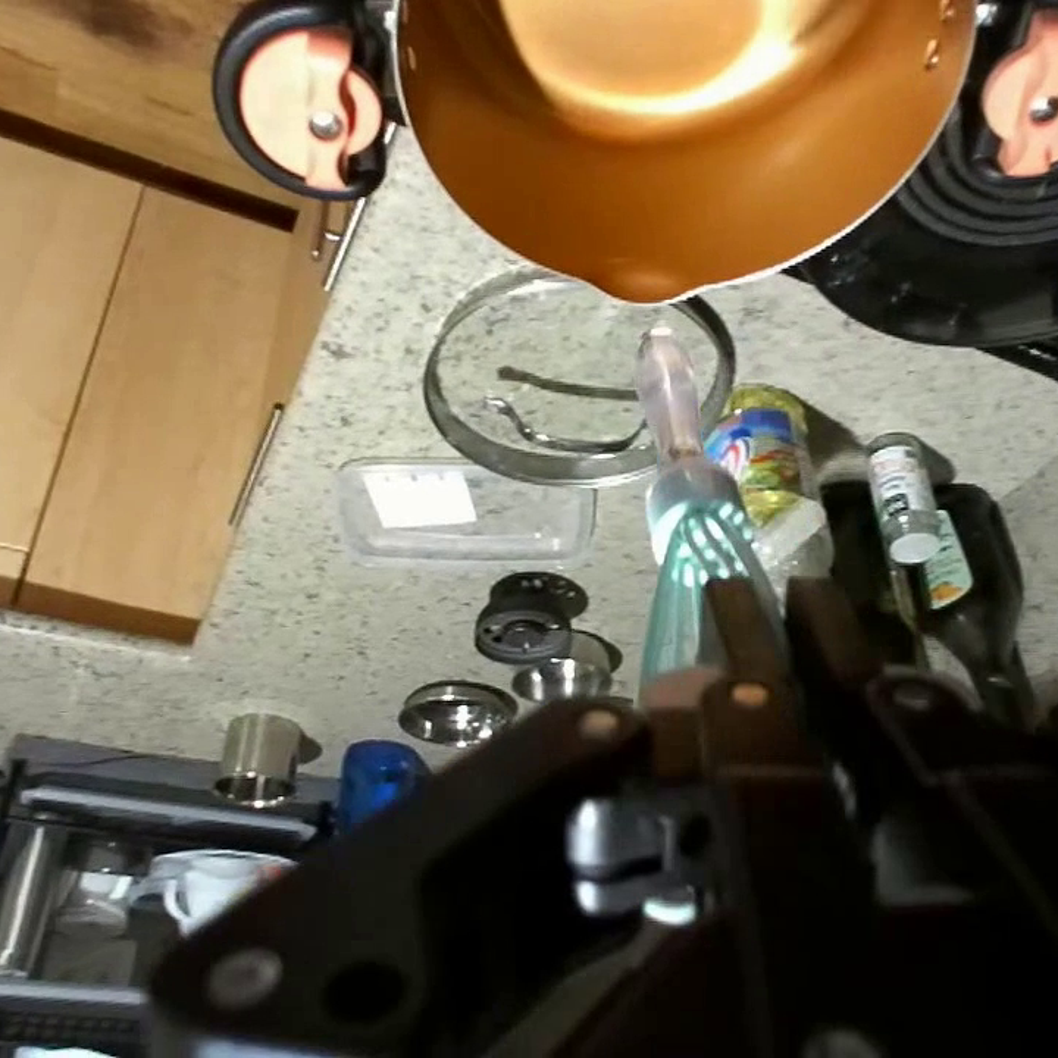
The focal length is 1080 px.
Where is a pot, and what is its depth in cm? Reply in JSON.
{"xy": [670, 137], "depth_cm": 56.7}
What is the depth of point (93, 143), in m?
1.699
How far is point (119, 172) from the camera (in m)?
1.687
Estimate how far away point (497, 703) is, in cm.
126.7
